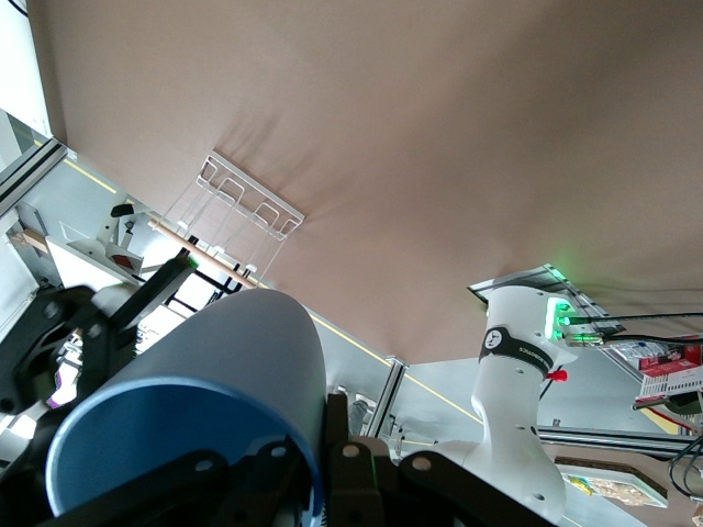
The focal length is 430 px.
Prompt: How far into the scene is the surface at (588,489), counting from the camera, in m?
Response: 1.482 m

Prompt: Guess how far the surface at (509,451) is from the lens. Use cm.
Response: 59.4 cm

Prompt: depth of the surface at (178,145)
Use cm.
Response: 87.1 cm

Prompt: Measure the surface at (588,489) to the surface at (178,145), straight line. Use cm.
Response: 168.9 cm

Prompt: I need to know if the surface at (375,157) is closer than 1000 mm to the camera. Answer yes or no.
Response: yes

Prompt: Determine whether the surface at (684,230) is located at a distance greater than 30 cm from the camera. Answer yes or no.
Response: yes

